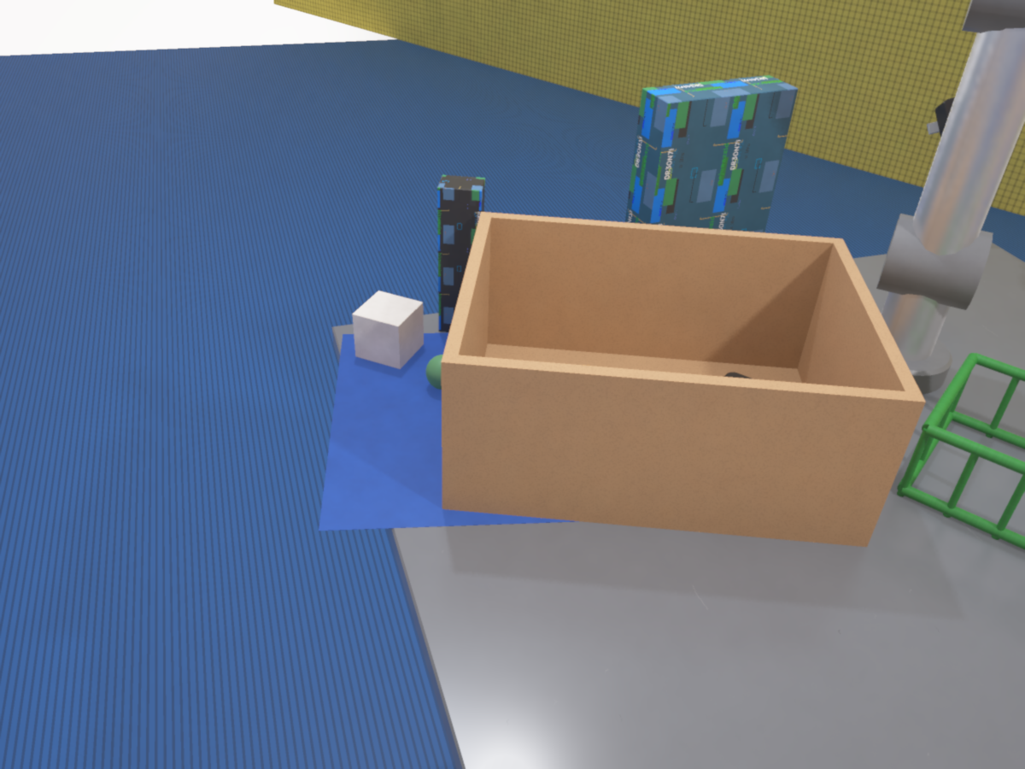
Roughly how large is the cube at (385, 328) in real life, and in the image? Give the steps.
Physical size ≈ 8.7 cm
Edges: (353, 320), (423, 338)
Apparent size = √((423 - 353)² + (338 - 320)²) = 72 px
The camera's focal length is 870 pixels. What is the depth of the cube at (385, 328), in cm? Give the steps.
Distance from the camera = focal length · physical size / apparent size = 870 · 8.7 / 72 = 105.1 cm
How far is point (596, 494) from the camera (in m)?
0.798
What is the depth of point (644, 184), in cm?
101.3
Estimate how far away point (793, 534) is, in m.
0.807
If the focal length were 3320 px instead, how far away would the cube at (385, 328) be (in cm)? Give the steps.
Distance from the camera = focal length · physical size / apparent size = 3320 · 8.7 / 72 = 401.2 cm
